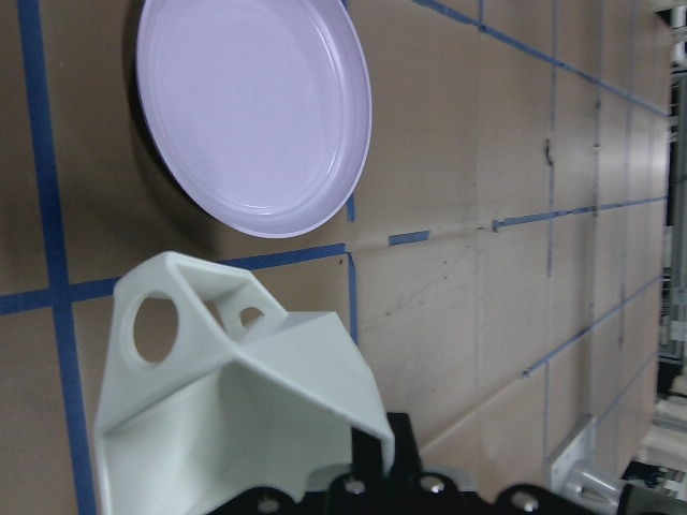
Tell me how far into the scene the spot at (x=297, y=290) sits, measured from the camera. 0.390 m
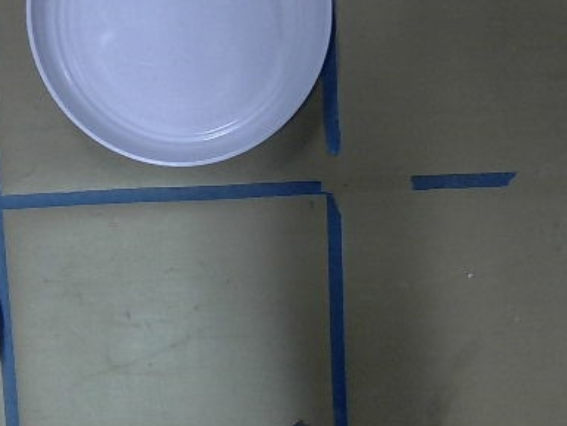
Tell me how far into the scene the spot at (x=451, y=127) sits, measured from the camera. 0.488 m
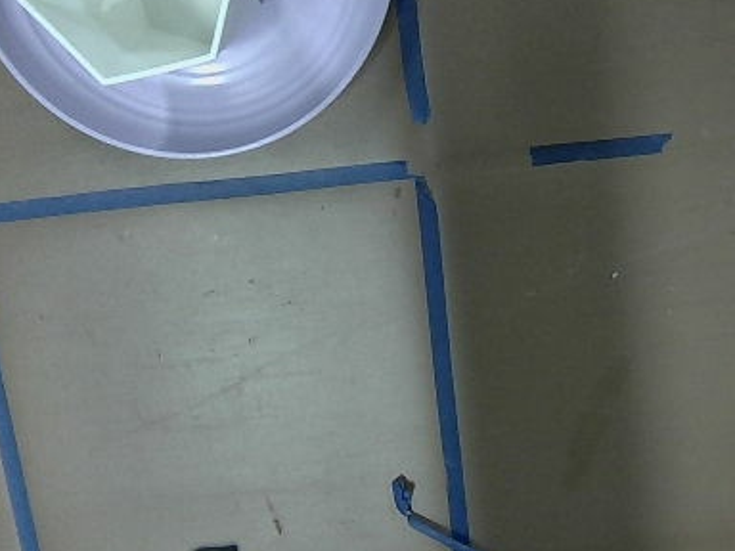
Tell me how far into the scene the spot at (x=703, y=58) sits, measured from the camera. 0.433 m
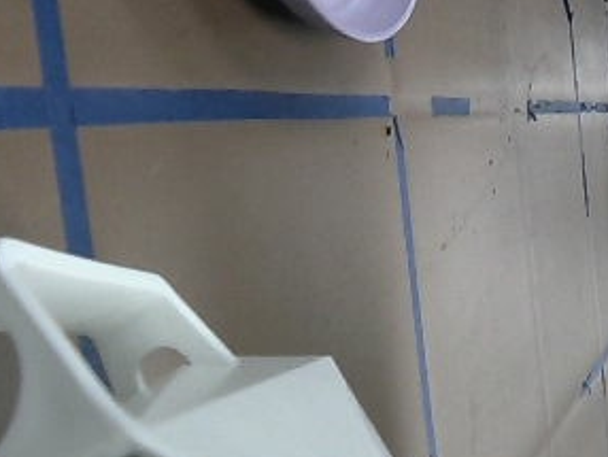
Tell me how far into the scene the spot at (x=164, y=243) sits, measured from the camera. 0.283 m
